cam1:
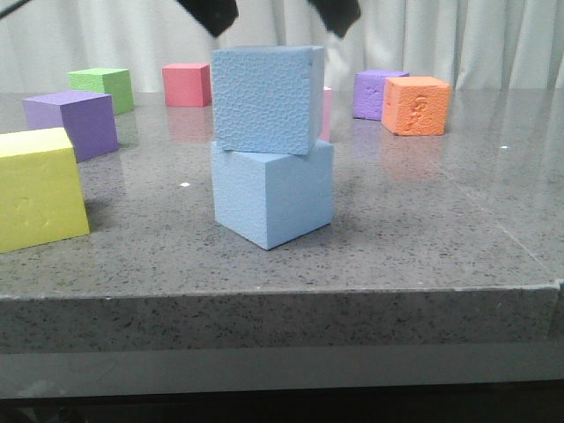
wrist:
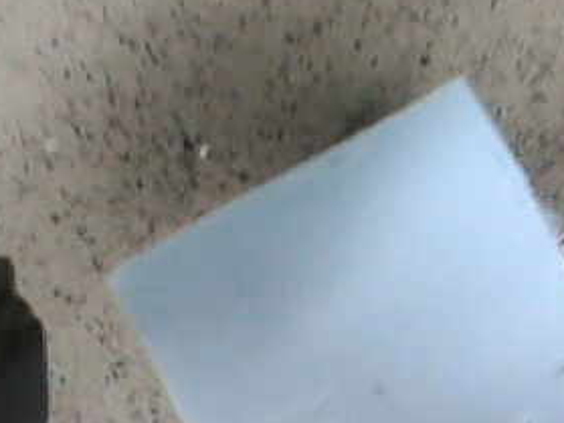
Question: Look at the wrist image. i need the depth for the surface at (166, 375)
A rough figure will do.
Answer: About 144 millimeters

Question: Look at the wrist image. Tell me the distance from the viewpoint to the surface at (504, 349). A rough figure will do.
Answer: About 140 millimeters

